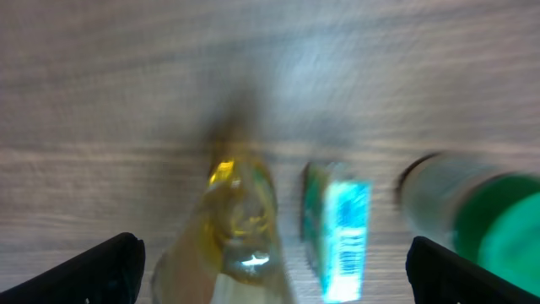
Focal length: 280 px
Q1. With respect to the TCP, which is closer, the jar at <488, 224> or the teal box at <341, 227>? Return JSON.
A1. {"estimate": "teal box"}

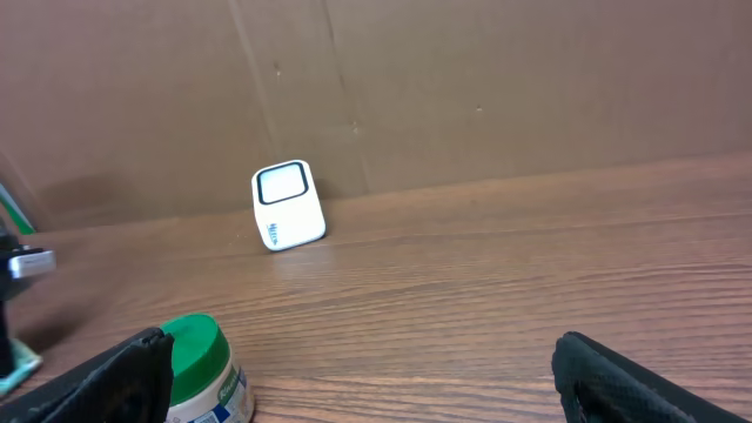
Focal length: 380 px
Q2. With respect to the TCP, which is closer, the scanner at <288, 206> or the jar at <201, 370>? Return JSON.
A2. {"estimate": "jar"}

